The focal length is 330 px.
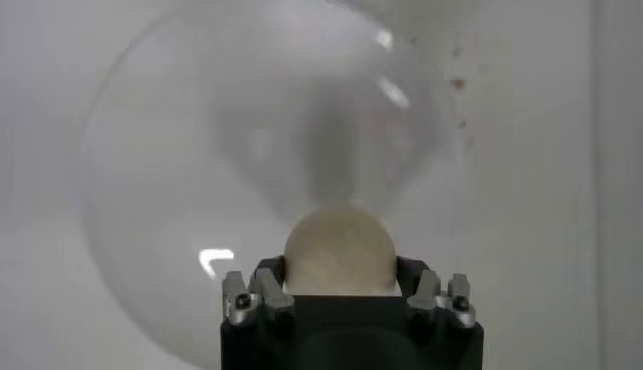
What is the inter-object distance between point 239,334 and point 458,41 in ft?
1.00

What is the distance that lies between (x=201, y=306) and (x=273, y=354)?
18.6 centimetres

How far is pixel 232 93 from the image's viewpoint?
27.7 cm

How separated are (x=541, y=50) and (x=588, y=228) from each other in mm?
184

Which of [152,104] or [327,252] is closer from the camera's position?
[327,252]

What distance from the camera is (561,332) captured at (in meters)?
0.34

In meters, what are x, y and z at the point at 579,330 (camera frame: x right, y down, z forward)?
(0.263, 0.148, 0.337)

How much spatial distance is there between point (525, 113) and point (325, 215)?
0.23 meters

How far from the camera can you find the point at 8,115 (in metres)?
0.26

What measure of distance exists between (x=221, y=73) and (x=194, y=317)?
0.21 meters

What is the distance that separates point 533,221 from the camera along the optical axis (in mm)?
325

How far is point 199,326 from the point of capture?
0.28 metres

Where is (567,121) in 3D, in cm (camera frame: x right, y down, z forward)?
(23.9, -6.5, 32.3)

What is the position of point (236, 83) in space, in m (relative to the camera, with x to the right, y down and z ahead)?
(-0.075, -0.086, 0.276)

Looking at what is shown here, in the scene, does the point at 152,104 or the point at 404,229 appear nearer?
the point at 152,104

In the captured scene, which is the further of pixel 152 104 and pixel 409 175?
pixel 409 175

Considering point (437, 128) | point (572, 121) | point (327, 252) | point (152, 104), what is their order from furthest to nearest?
point (572, 121) > point (437, 128) > point (152, 104) > point (327, 252)

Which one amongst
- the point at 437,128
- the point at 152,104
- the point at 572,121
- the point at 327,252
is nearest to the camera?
the point at 327,252

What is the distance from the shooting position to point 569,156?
32.5 centimetres

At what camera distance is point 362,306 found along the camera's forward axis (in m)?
0.15

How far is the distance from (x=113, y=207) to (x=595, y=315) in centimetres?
47.2

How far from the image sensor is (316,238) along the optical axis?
0.22 m

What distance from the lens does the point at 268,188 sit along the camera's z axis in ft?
0.95
